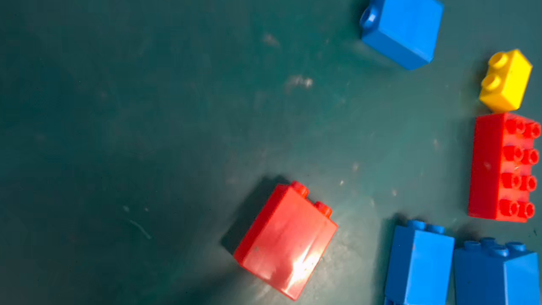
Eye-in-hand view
In the photo, is the square blue lego at (400, 20) right or left of the red lego at (289, 236)?
Right

Quick one: the red lego at (289, 236) narrower than 0.9 in? Return a boolean.
False

Down or up in the picture: which way must the red lego at (289, 236) go to end up at the square blue lego at (400, 20)?
Up

